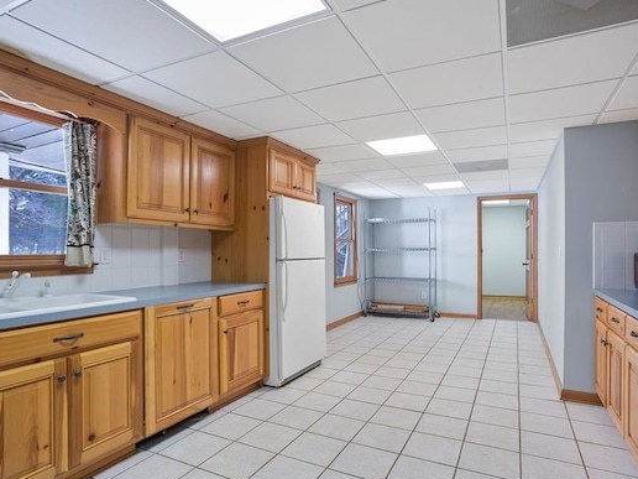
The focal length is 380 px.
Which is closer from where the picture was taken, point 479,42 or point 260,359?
point 479,42

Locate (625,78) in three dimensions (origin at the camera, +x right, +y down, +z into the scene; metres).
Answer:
(1.80, -0.95, 2.21)

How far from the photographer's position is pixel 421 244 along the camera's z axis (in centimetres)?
715

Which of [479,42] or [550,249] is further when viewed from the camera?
[550,249]

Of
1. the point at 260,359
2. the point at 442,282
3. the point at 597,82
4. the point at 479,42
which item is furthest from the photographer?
the point at 442,282

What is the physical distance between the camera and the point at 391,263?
7403 millimetres

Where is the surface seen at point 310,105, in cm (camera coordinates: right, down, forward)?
(-5, -94, 269)

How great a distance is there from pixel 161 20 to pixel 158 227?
5.92 feet

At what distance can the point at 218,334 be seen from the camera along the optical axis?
2966 millimetres

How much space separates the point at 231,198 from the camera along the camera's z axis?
142 inches

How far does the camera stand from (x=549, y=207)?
4354 mm

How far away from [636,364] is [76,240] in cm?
339

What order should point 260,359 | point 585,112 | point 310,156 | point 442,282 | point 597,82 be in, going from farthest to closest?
1. point 442,282
2. point 310,156
3. point 260,359
4. point 585,112
5. point 597,82

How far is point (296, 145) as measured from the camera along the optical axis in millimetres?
3702

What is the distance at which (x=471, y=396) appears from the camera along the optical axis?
3.14 metres

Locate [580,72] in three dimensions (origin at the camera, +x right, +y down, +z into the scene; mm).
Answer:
(1498, -955, 2155)

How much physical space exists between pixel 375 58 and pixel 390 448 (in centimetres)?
230

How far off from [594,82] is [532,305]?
16.5 feet

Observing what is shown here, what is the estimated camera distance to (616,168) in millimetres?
2976

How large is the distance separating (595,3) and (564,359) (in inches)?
104

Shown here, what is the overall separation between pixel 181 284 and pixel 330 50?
236 cm

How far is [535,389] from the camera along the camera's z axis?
3.31 m

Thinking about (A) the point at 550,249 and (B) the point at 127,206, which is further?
(A) the point at 550,249
